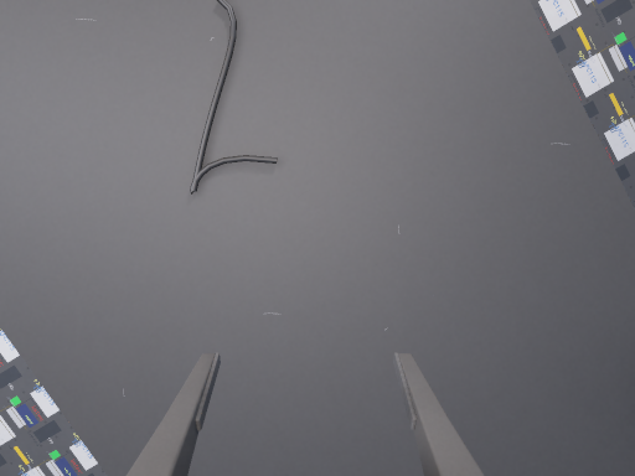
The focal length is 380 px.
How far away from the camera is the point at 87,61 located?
1.251 ft

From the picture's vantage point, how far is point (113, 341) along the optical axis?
1.356ft

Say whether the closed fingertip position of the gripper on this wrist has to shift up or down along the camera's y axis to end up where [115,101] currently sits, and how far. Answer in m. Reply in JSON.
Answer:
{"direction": "up", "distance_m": 0.186}

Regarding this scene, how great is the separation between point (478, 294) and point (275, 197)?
0.790 ft

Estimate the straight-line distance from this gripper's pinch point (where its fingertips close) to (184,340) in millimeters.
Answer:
307

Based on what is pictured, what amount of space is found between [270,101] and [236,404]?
12.99 inches

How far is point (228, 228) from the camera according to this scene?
15.78 inches

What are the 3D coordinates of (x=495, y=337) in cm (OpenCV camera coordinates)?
(19.5, 10.9, 41.6)

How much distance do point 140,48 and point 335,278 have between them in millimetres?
306

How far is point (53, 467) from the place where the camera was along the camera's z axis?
44.96 inches

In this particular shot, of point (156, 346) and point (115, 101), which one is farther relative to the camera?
point (156, 346)

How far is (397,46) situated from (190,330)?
1.204 ft

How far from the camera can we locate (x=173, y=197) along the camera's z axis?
1.302ft

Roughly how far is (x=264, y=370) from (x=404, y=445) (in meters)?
0.181

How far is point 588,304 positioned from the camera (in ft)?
1.354

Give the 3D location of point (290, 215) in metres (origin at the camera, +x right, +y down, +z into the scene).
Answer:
(-0.028, -0.024, 0.400)

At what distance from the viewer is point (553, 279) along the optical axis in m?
0.409

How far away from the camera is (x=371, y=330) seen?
0.414 metres

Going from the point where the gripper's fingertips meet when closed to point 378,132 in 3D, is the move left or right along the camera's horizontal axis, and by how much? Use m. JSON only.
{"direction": "right", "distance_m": 0.067}

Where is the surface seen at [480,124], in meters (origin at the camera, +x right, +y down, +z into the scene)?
(0.168, -0.117, 0.391)

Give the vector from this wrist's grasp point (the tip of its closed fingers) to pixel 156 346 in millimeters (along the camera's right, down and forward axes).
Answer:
(-171, 72, 265)

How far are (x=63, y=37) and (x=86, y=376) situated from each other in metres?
0.354

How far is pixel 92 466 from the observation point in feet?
3.748
